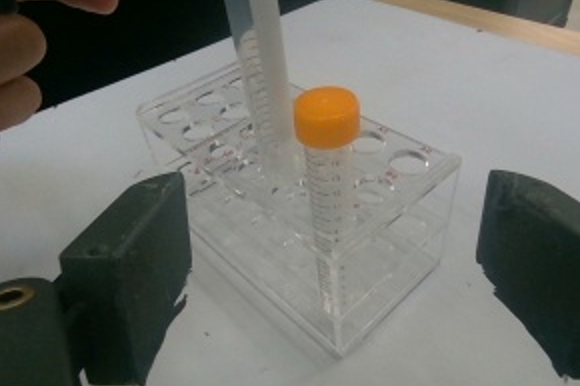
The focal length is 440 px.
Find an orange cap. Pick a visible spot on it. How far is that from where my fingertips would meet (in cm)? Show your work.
Where the fingertips would meet: at (338, 229), depth ≈ 11.2 cm
Orange cap: at (327, 105), depth ≈ 13.3 cm
Forward = object depth − fingertip depth = 13.3 − 11.2 = 2.1 cm
Right of the fingertips ≈ -0.2 cm
Down from the fingertips ≈ -3.7 cm
Distance = √(forward² + right² + down²) = √(2.1² + (-0.2)² + (-3.7)²) = 4.3 cm
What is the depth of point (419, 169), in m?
0.187
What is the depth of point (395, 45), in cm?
43.7
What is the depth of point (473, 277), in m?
0.228
